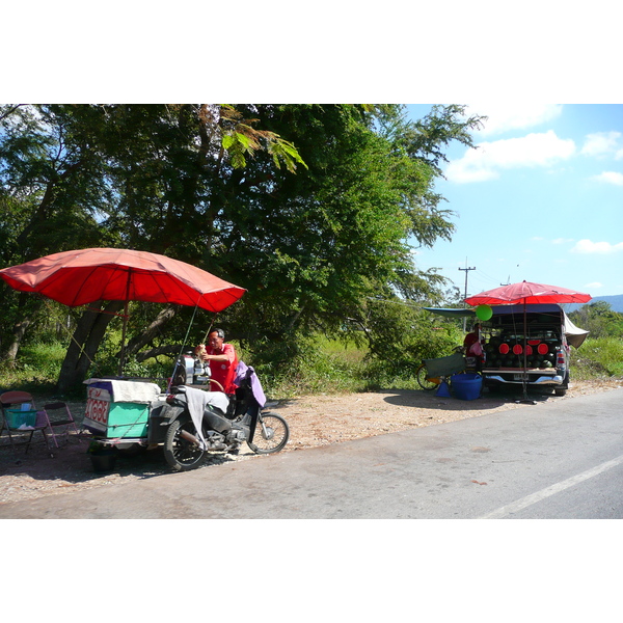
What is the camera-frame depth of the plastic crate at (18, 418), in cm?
722.3
